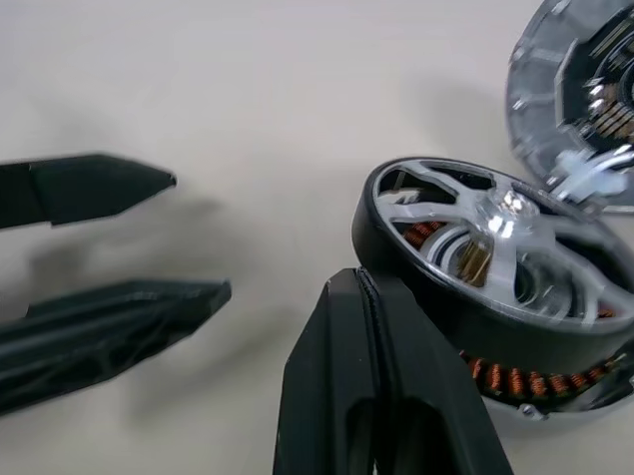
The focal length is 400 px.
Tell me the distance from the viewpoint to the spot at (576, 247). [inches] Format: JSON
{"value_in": 4.7}
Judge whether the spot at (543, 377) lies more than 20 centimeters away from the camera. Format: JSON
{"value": false}
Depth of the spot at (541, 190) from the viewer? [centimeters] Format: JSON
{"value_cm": 15.3}
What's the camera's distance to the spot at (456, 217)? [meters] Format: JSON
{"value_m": 0.115}
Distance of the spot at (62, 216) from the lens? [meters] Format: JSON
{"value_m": 0.155}
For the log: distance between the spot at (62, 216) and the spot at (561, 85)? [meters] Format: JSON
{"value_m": 0.196}
